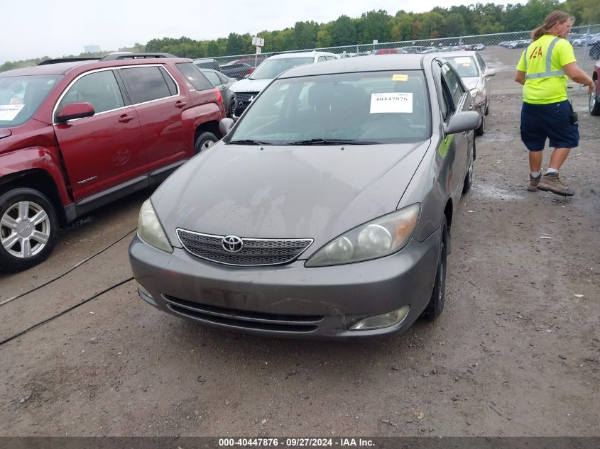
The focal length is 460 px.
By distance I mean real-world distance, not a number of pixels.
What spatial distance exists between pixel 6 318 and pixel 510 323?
3.67m

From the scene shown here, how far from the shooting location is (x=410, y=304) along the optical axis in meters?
2.44

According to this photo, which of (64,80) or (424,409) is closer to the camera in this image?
(424,409)

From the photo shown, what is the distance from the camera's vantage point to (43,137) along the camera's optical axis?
14.4 ft

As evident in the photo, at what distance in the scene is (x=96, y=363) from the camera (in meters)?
2.91

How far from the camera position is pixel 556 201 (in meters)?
5.09

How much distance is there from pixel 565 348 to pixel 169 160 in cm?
478

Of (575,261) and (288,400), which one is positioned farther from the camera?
(575,261)

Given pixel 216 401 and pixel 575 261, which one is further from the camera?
pixel 575 261

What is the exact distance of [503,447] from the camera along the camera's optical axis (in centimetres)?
209

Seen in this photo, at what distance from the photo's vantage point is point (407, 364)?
2.70 metres

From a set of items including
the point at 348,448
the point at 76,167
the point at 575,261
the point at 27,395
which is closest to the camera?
the point at 348,448

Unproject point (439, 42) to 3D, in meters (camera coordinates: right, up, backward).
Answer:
(6.89, 9.00, -22.95)

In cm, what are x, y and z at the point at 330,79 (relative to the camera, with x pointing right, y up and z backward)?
(26, 123, -391)

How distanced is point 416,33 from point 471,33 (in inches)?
393

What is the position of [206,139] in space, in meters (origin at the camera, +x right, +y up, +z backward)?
(-1.34, 1.22, -6.62)

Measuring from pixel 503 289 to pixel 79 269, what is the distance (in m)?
3.63

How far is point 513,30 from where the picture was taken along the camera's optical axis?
6050cm

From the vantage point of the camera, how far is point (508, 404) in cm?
233

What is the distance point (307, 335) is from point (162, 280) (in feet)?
2.89

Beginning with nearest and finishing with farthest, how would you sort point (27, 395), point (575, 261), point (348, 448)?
point (348, 448) < point (27, 395) < point (575, 261)

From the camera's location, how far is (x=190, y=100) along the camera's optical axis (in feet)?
20.6

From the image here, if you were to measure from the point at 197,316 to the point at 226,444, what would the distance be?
0.71 metres
